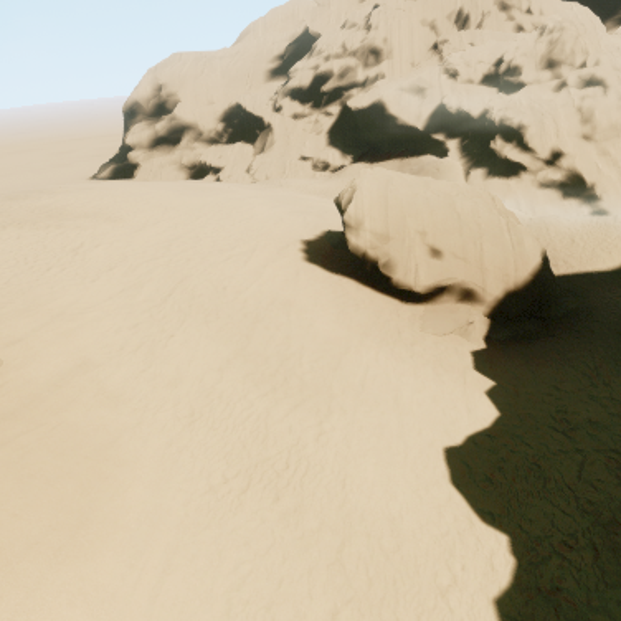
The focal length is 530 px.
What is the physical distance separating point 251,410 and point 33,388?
5.40 meters

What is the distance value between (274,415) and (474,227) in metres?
12.4

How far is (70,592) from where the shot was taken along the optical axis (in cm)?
943

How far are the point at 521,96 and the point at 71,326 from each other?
39.1 metres

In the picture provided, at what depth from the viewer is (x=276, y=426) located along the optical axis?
1393 centimetres

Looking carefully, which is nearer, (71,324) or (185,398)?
(185,398)

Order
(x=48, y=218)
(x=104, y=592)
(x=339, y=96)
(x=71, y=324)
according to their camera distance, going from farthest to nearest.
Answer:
(x=339, y=96), (x=48, y=218), (x=71, y=324), (x=104, y=592)

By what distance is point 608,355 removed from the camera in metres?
18.9

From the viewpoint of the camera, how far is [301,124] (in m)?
60.5

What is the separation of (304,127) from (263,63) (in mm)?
18360

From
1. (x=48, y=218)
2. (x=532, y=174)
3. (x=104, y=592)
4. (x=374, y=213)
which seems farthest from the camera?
(x=532, y=174)

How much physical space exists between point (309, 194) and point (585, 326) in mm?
29980

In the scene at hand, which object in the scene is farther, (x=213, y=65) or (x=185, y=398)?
(x=213, y=65)

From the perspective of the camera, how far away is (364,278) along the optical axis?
926 inches

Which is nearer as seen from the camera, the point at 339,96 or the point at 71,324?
the point at 71,324

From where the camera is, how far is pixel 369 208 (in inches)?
877

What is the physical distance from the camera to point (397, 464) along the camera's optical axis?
523 inches

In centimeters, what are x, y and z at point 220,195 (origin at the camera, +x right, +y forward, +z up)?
(-595, 3581, 784)

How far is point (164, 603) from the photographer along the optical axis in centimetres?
981

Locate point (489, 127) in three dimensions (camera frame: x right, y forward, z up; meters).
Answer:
(15.05, 42.43, 15.33)

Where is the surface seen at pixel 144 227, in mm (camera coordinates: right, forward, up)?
(-7977, 26191, 4138)

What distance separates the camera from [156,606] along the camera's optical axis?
31.9ft

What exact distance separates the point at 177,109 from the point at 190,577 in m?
69.6
